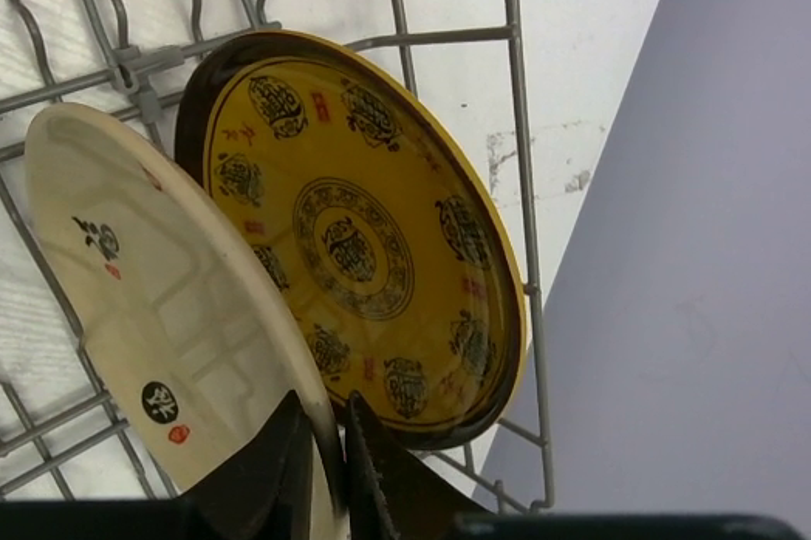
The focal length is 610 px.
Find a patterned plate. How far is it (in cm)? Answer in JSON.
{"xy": [366, 214], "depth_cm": 19.6}
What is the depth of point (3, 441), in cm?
23.5
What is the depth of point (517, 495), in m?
0.03
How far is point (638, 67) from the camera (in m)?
0.44
